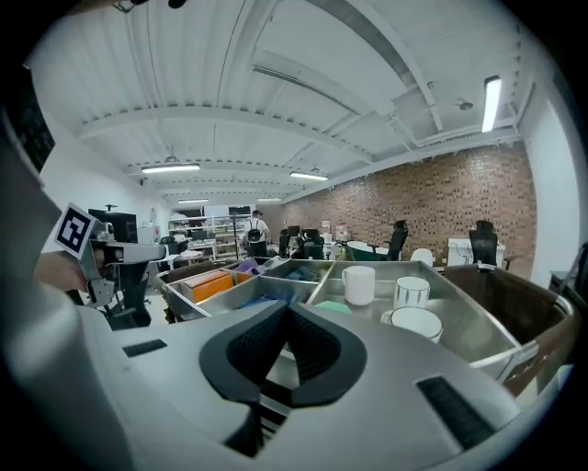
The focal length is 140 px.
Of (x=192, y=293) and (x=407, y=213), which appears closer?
(x=192, y=293)

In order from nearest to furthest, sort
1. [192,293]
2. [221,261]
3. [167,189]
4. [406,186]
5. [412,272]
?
1. [192,293]
2. [412,272]
3. [221,261]
4. [406,186]
5. [167,189]

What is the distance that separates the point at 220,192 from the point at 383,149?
5.234 m

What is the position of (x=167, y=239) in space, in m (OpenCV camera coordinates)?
(-3.052, 0.150, 2.766)

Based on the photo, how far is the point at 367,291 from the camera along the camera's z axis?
32.4cm

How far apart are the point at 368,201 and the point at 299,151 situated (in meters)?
2.127

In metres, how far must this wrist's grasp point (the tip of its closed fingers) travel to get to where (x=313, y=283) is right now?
0.259

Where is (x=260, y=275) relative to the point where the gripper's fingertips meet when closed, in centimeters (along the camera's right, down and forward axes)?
(-9.3, 8.6, 33.4)

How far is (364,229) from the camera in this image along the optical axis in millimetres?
3443

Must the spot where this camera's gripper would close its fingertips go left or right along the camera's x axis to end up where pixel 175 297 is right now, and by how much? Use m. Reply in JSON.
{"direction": "left", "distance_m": 0.308}

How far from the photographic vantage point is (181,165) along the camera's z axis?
6.295 feet

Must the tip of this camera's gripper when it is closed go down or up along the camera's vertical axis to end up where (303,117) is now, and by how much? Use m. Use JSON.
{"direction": "up", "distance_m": 1.845}

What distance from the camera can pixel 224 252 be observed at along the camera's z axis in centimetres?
536.1

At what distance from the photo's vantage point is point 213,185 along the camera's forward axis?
3.904m

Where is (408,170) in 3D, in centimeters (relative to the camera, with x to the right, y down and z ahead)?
(256.8, -137.4, 232.0)

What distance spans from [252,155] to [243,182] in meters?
1.613

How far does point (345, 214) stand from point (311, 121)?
8.932ft

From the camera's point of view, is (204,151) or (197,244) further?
(197,244)

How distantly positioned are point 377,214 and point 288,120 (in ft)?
9.361

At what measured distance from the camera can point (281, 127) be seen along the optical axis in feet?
5.825

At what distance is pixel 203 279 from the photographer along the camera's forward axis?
40.6cm

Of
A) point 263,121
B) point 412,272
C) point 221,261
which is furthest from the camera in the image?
point 263,121

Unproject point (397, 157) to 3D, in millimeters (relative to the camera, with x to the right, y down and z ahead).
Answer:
(2360, -1678, 2380)

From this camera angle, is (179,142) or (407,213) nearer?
(179,142)

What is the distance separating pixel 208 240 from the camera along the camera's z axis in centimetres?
480.9

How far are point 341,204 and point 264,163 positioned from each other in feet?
8.231

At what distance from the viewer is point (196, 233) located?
458.6cm
